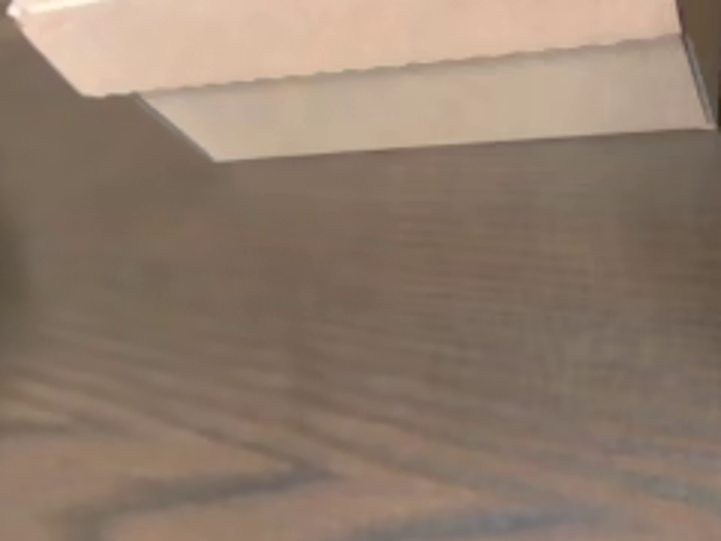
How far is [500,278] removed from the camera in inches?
12.53

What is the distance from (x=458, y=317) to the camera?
0.32m

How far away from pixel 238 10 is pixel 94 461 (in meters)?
0.18

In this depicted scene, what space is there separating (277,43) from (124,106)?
0.17 meters

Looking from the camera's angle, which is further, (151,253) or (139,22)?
(151,253)

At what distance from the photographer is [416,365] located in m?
0.32

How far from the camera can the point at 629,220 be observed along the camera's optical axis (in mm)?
305

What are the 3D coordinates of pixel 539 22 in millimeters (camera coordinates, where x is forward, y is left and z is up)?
(256, -46, 63)

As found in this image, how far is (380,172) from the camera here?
0.36 meters

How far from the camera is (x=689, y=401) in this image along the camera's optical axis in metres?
0.28

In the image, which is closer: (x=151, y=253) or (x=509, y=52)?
(x=509, y=52)

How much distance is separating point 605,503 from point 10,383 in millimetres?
252

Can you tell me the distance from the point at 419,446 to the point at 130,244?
15.9 centimetres

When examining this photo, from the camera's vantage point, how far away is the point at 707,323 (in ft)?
0.92

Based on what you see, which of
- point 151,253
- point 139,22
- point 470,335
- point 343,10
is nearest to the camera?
point 343,10

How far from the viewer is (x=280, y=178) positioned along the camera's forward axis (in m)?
0.38

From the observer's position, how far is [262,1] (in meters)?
0.27

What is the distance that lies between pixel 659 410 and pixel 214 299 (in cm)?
17.1

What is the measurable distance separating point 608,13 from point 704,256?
0.08m

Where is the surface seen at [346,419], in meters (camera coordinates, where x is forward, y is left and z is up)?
(0.325, 0.004, -0.050)

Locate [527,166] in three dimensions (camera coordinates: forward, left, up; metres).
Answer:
(0.329, -0.056, 0.034)

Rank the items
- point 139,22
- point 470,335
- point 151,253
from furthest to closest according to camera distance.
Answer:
point 151,253 > point 470,335 > point 139,22

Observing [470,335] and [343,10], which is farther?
[470,335]
